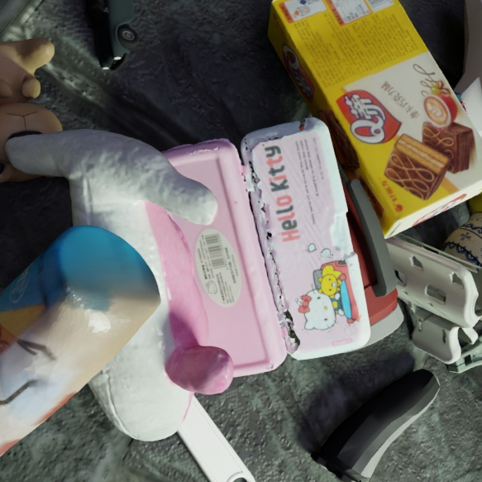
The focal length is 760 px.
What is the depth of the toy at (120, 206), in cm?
54.8
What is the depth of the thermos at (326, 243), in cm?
67.8
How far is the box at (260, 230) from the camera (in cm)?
62.7
